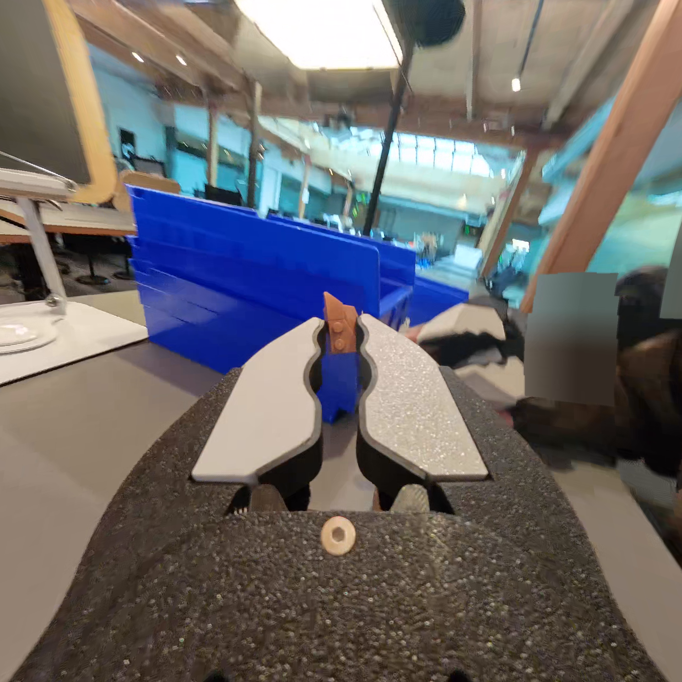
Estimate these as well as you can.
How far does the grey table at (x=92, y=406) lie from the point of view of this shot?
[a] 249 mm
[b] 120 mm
a
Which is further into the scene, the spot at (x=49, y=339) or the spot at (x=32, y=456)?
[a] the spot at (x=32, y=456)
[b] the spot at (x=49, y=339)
b
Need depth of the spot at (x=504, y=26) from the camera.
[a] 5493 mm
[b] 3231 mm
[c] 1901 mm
b
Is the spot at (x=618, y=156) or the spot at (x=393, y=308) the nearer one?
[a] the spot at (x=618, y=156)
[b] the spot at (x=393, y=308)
b
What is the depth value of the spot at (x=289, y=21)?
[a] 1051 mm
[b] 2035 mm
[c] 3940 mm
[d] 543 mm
d
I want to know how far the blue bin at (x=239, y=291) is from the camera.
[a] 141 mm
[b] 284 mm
b
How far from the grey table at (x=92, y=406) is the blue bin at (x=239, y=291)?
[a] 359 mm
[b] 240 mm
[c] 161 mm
c
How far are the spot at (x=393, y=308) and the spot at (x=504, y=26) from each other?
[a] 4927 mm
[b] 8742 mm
a
